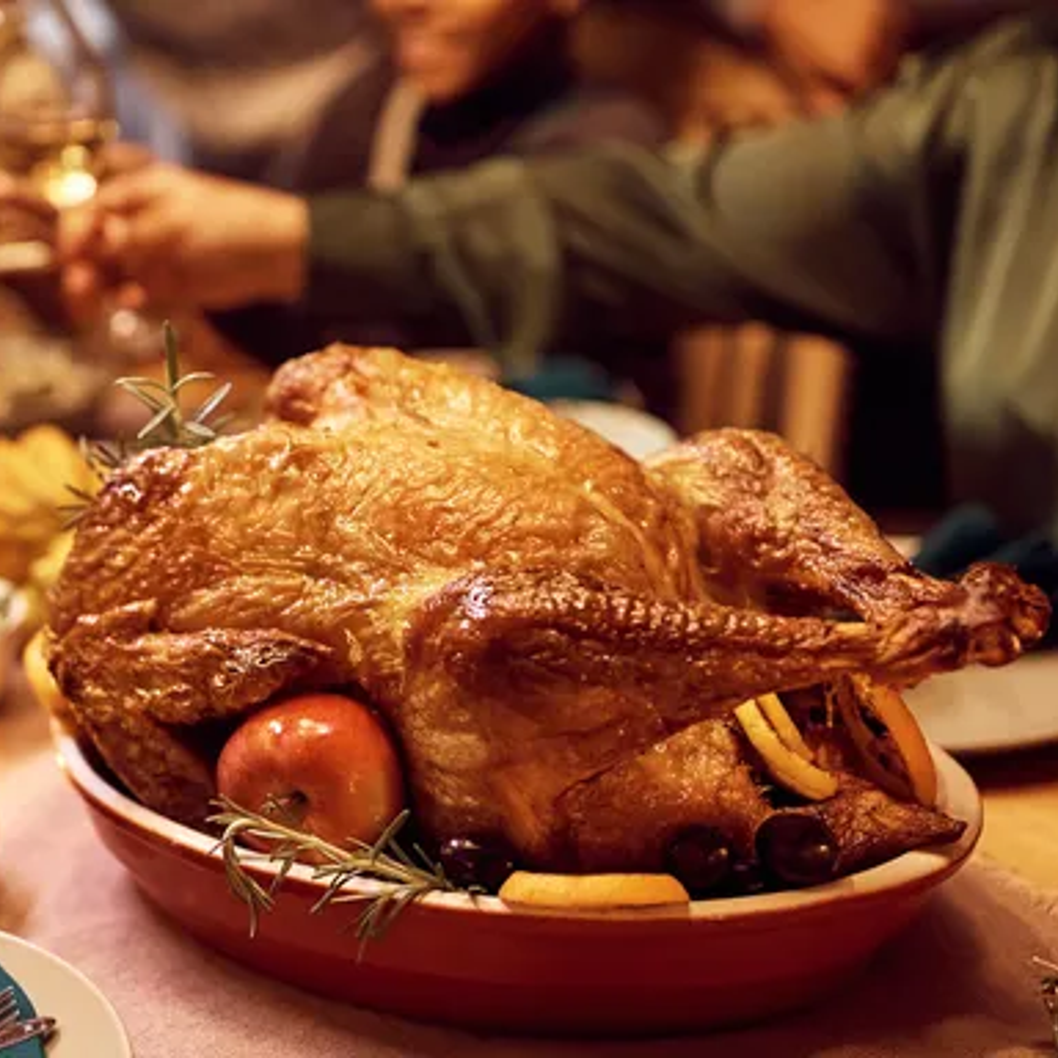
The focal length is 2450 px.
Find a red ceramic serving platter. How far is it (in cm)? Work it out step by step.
Position in the image: (538, 949)
Endpoints: (150, 899), (877, 949)
Size in the image = √((877 - 150)² + (949 - 899)²) = 729 px
Physical size ≈ 26.9 cm
Depth = focal length × physical size / size in the image = 2450 × 26.9 / 729 = 90.4 cm
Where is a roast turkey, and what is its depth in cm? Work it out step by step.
Position in the image: (480, 596)
Endpoints: (59, 588), (1042, 604)
Size in the image = √((1042 - 59)² + (604 - 588)²) = 983 px
Physical size ≈ 38.6 cm
Depth = focal length × physical size / size in the image = 2450 × 38.6 / 983 = 96.2 cm
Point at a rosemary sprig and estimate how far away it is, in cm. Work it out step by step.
Position in the image: (332, 869)
Endpoints: (219, 847), (480, 891)
Size in the image = √((480 - 219)² + (891 - 847)²) = 265 px
Physical size ≈ 9.8 cm
Depth = focal length × physical size / size in the image = 2450 × 9.8 / 265 = 90.6 cm
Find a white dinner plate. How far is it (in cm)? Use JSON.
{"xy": [1053, 681], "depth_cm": 114.4}
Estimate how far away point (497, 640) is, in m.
0.88
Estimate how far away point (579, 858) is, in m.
0.91
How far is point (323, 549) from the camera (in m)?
0.97
